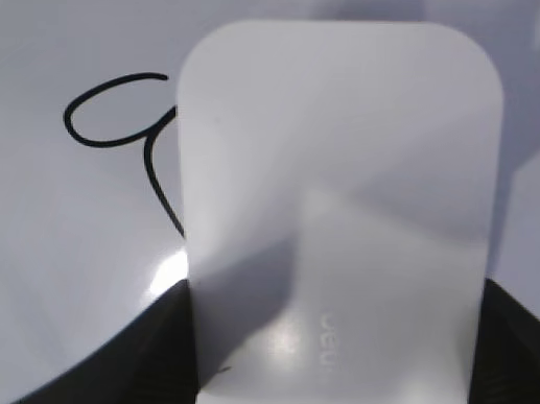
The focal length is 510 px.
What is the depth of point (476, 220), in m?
0.100
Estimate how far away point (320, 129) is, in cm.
9.6
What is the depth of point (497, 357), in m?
0.095
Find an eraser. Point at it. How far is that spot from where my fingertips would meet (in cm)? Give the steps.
Where the fingertips would meet: at (331, 309), depth ≈ 12.1 cm
Eraser: at (334, 199), depth ≈ 9.9 cm
Ahead = object depth - fingertip depth = 9.9 - 12.1 = -2.2 cm
Right of the fingertips ≈ 0.1 cm
Down from the fingertips ≈ -2.6 cm
Distance = √(ahead² + right² + down²) = √((-2.2)² + 0.1² + (-2.6)²) = 3.4 cm
